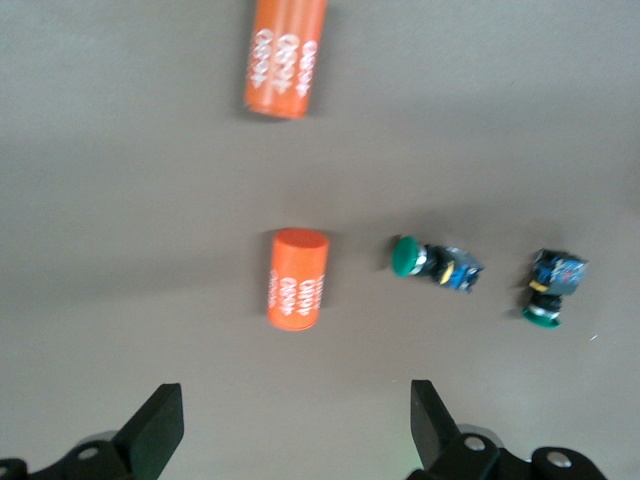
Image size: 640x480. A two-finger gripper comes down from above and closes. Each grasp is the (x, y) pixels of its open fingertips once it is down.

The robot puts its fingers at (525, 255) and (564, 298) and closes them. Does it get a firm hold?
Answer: Yes

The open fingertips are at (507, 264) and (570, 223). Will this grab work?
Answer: No

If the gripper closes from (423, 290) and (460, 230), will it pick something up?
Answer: Yes

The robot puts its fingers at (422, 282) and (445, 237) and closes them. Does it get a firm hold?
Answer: Yes

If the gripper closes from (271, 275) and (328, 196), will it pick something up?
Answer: No

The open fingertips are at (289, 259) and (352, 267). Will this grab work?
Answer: No

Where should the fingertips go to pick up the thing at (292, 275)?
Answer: [[258, 272], [330, 275]]

